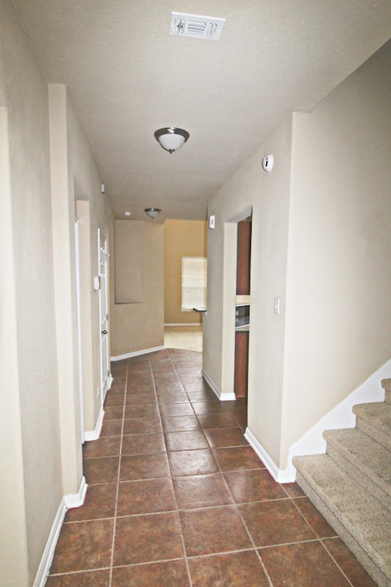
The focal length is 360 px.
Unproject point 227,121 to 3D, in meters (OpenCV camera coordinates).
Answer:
(0.23, -1.20, 2.67)

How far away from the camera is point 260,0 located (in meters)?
1.52

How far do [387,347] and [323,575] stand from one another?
169cm

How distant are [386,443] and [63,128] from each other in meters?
2.83

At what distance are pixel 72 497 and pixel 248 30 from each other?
110 inches

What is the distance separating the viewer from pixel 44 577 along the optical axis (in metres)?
1.72

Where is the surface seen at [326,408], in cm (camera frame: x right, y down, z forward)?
(100, 88, 268)

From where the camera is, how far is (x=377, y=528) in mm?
1849

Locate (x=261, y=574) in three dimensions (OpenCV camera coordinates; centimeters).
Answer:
(34, 145, 176)

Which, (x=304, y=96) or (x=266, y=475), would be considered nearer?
(x=304, y=96)

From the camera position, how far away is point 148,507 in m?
2.32

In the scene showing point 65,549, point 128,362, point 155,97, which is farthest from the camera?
point 128,362

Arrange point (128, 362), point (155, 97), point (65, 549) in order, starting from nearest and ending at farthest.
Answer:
point (65, 549) → point (155, 97) → point (128, 362)

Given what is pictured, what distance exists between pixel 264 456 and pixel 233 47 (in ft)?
9.07

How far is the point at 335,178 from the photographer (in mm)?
2577

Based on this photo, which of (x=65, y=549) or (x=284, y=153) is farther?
(x=284, y=153)

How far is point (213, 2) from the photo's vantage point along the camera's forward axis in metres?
1.53

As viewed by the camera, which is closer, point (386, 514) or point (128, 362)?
point (386, 514)

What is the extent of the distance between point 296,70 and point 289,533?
8.49 ft

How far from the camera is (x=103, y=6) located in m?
1.56

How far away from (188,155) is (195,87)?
4.03 feet

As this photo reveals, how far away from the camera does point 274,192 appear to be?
2797 millimetres

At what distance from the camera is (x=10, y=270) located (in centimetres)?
147
